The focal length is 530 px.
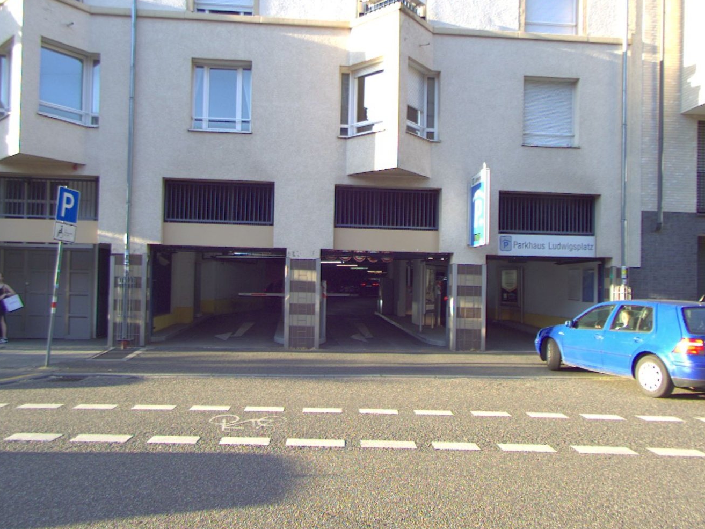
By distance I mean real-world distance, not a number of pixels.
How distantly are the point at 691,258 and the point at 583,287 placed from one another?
2570mm

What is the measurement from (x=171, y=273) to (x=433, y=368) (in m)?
9.49

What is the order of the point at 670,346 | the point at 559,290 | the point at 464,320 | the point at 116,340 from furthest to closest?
the point at 559,290 → the point at 464,320 → the point at 116,340 → the point at 670,346

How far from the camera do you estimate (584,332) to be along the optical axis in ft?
31.5

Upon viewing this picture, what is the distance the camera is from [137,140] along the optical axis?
1197 centimetres

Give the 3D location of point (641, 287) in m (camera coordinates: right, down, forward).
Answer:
(7.16, 0.55, 13.43)

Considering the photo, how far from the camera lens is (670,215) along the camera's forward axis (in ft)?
44.4

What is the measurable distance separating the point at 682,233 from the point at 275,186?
1016 centimetres

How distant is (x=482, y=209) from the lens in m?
11.8

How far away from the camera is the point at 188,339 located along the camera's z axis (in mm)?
12775

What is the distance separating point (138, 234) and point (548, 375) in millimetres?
9127

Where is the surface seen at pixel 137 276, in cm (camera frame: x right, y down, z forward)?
(-494, 26, 1192)

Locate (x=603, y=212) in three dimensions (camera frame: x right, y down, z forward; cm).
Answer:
(615, -123, 1329)

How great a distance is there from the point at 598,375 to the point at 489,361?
1982mm

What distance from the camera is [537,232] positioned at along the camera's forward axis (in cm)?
1328

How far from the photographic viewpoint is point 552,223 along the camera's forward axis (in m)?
13.4

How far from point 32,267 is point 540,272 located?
14771 mm

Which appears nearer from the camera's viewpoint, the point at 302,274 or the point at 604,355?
the point at 604,355

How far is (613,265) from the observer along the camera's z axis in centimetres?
1329

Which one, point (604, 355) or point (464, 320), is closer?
point (604, 355)

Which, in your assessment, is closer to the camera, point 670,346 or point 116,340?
point 670,346

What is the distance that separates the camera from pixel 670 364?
7851mm

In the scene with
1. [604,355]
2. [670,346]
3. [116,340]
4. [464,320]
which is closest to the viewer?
[670,346]
